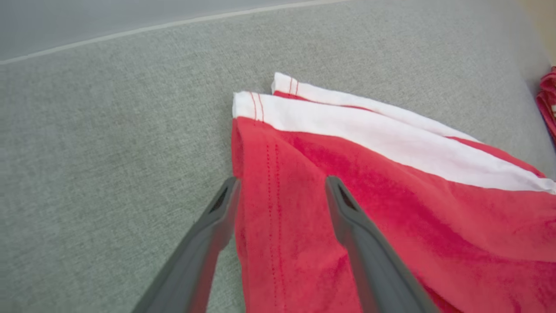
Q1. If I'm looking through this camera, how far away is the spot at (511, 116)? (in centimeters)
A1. Approx. 22.7 centimeters

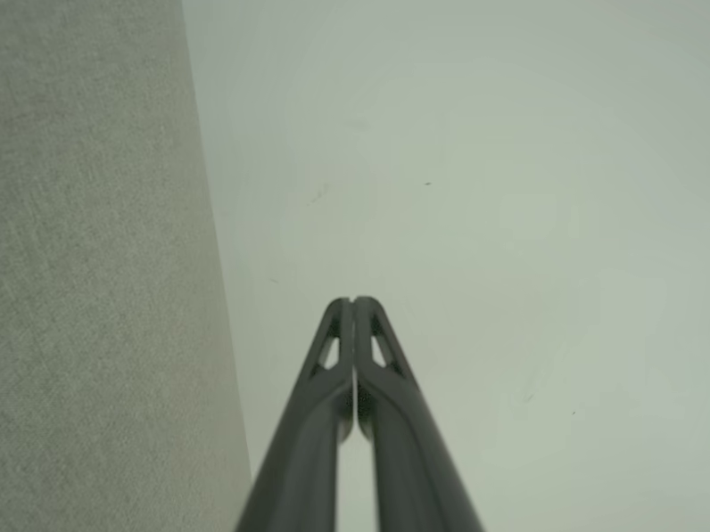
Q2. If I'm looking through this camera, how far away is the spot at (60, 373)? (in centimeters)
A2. Approx. 17.4 centimeters

